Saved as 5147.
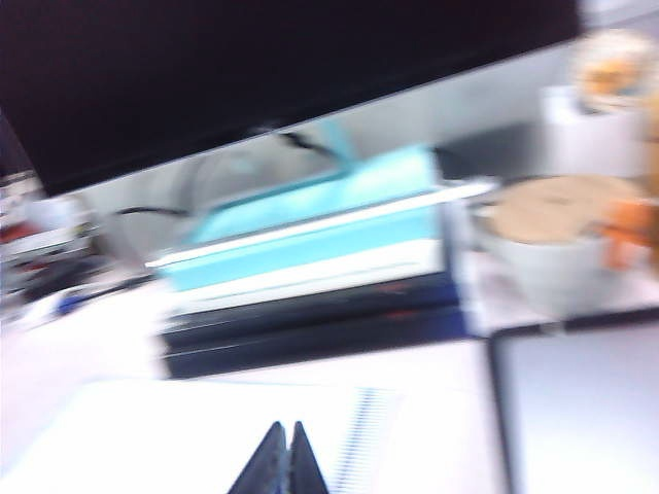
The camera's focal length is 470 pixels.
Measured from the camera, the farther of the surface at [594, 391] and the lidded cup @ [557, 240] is the lidded cup @ [557, 240].
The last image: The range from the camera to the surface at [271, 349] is 41.7 cm.
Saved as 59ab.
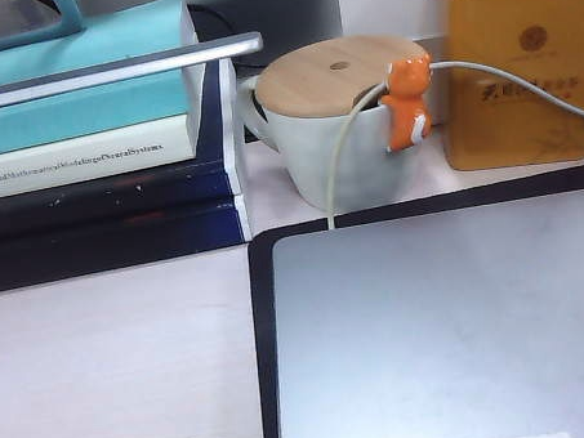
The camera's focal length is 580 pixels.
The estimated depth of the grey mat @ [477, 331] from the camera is 25.7 cm.
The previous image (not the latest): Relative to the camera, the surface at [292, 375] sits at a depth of 40.2 cm.
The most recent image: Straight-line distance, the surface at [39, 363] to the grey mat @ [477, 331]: 22.2 cm.
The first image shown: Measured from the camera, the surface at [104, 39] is 40.9 cm away.
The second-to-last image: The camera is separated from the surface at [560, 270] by 33.7 cm.
